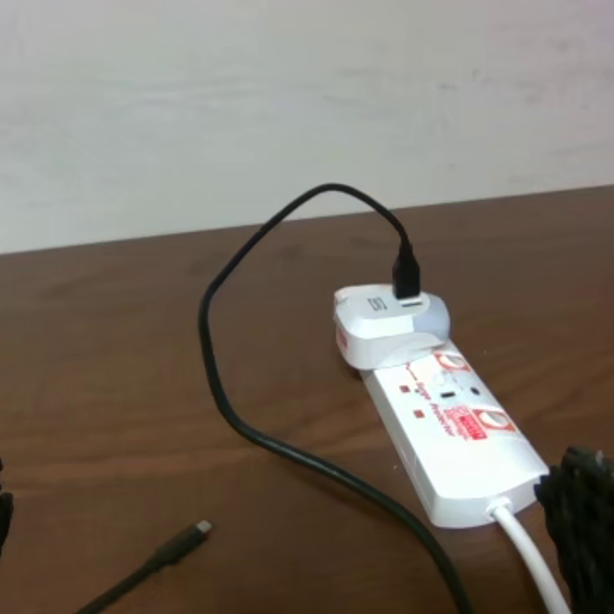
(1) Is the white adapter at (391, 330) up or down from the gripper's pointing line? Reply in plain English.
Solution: For pointing at the white adapter at (391, 330), the required vertical shift in the gripper's own frame is down.
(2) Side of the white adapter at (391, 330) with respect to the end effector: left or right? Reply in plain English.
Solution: Aligning the TCP with the white adapter at (391, 330) requires a shift to the right.
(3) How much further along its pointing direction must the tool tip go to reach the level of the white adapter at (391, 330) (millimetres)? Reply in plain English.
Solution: The forward offset of the white adapter at (391, 330) from the gripper's fingertips along the gripper's axis is 232mm.
